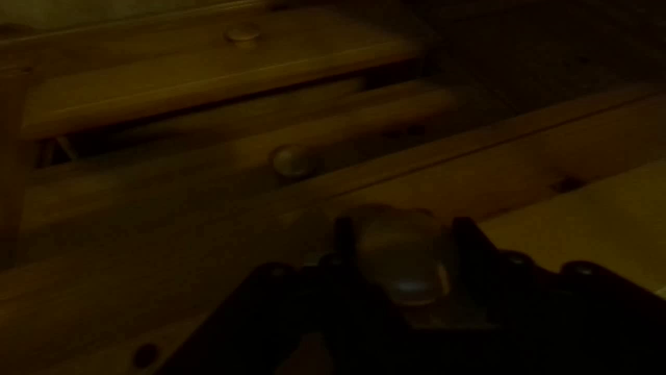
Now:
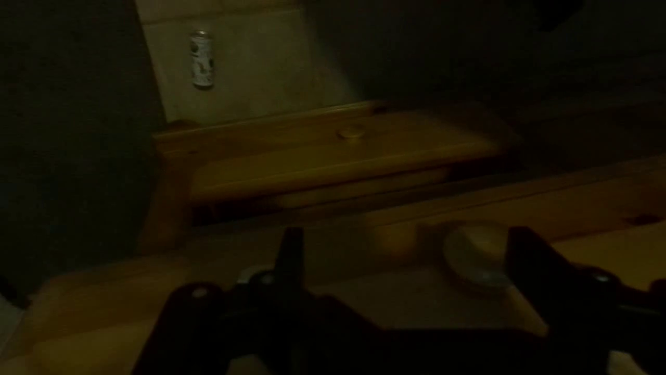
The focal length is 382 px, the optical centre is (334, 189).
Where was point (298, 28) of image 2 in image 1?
out of view
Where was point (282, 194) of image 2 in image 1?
[158, 117]
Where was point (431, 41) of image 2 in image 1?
out of view
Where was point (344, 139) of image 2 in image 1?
[234, 43]
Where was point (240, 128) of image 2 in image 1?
[93, 33]
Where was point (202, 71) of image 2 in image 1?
out of view
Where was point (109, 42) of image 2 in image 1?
out of view
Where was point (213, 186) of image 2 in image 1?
[54, 112]
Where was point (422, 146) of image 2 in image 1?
[330, 48]
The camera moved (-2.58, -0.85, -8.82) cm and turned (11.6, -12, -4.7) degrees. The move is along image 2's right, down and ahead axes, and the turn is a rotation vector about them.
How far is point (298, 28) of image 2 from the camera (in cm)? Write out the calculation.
In image 1: out of view, so can't triangulate
Depth ≈ 75.9 cm
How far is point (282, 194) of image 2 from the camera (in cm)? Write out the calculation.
In image 1: (158, 117)
Lens distortion: small
Without the rotation = (158, 117) rotated by (-11.6, 12, 4.7) degrees = (253, 188)
Shift in x = 253 − 282 = -29 px
Pixels from centre = 253 − 334 = -81 px
Depth = (focal length × move right − pixels from centre × move ahead) / shift = (382 × (-2.58) − (-81) × (-8.82)) / (-29) = (-985.56 − 714.42) / (-29) = -1699.98 / (-29) = 58.6 cm
